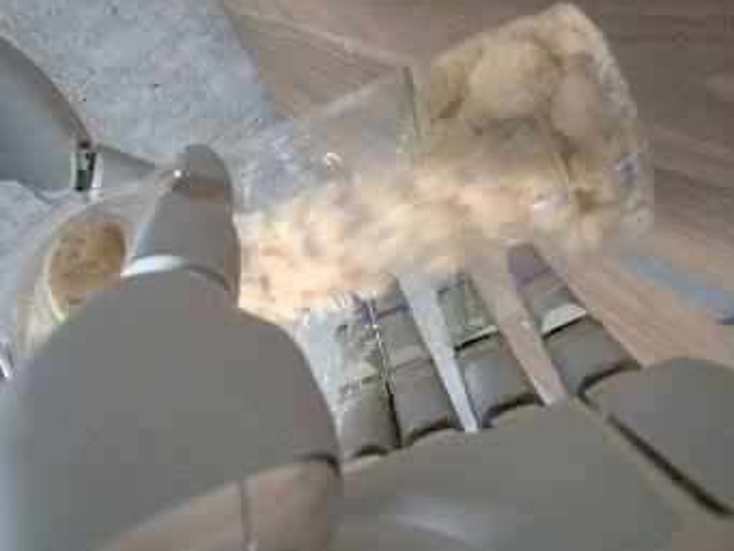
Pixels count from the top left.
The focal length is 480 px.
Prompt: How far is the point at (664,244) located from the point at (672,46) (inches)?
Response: Approx. 3.6 in

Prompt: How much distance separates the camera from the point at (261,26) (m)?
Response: Approx. 0.645 m

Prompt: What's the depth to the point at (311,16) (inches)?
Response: Approx. 18.5 in

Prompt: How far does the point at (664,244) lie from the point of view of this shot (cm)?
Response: Approx. 24.0 cm

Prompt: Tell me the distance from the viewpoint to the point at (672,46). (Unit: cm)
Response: Approx. 18.1 cm

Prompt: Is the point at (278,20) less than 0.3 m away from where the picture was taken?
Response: No

